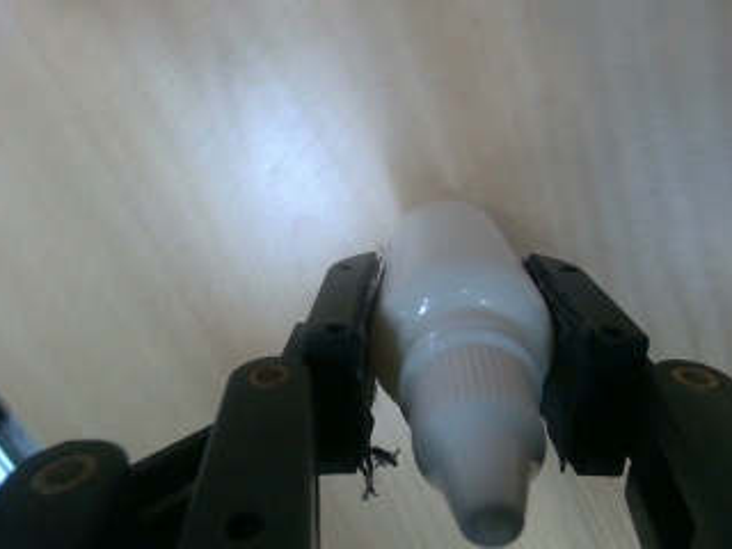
Checking: how far is the small white bottle near (463, 378) from point (211, 92), in cm? A rough figure will do.
=> About 10 cm
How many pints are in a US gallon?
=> There are 8 pints in a US gallon.
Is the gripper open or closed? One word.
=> Closed
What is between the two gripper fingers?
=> It is a small white plastic bottle with a tapered, ribbed cap.
How far from the camera would you say the small white bottle near (463, 378) is, in cm? A rough figure will do.
=> About 7 cm
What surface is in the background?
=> A light wood-grain surface
